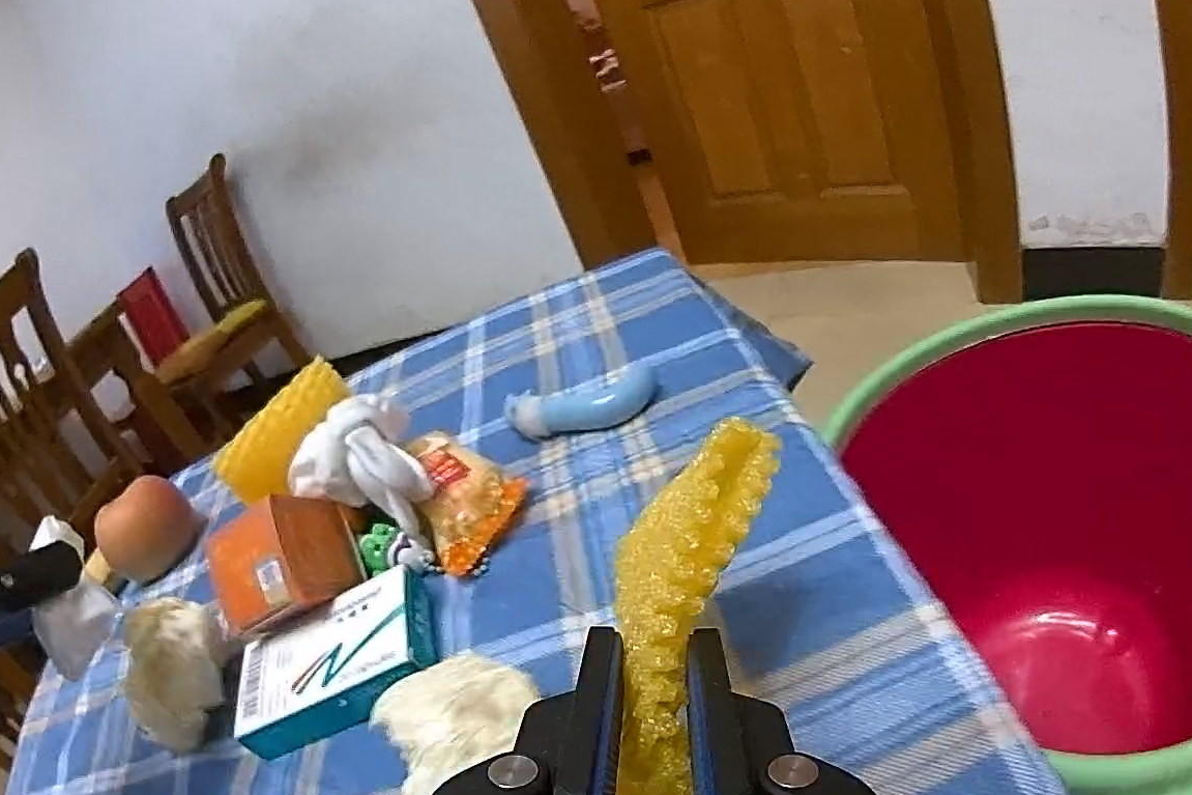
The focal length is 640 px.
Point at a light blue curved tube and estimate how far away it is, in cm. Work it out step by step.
Pixel: (572, 410)
Edges: (510, 424), (655, 386)
Size in pixels = sqrt((655 - 510)**2 + (424 - 386)**2) = 150 px
True size ~ 7.0 cm
Distance = focal length * true size / size in pixels = 640 * 7.0 / 150 = 29.9 cm
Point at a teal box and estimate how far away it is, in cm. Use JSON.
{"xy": [313, 681], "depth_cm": 19.9}
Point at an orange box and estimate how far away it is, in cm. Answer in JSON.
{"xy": [285, 556], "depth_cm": 20.8}
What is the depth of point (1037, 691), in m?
0.365
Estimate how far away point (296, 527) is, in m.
0.223
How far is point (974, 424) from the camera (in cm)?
32.0
